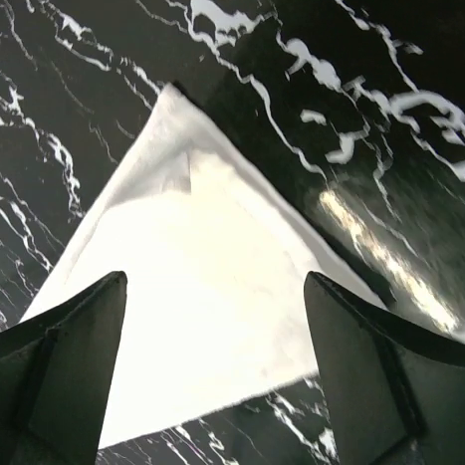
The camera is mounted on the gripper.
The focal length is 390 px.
Along the gripper's pointing direction, the cloth at (216, 255) lies ahead of the fingertips by 3 inches.
